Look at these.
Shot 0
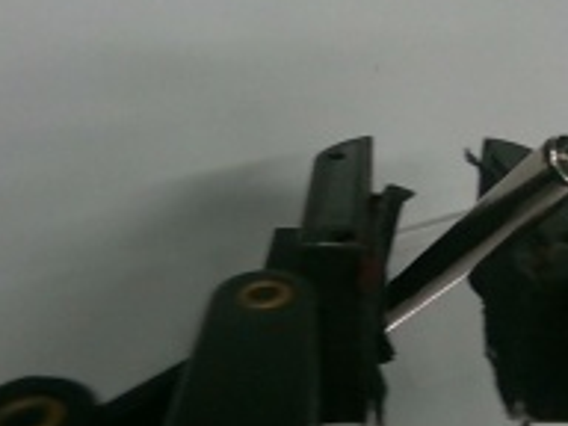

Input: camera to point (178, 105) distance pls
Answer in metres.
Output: 0.132 m
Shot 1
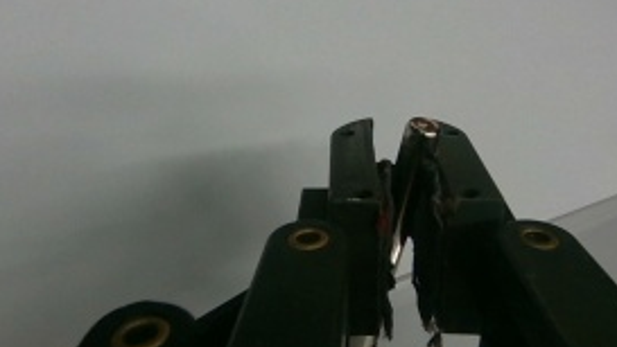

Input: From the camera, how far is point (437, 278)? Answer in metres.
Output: 0.081 m
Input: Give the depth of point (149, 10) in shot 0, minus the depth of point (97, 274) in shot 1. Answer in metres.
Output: 0.026 m
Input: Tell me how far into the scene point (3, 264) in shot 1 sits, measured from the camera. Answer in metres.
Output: 0.108 m
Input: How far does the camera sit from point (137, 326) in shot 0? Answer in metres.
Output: 0.114 m
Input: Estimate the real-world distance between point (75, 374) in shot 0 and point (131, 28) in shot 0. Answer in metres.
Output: 0.070 m
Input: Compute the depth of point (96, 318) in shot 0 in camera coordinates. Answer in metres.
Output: 0.113 m
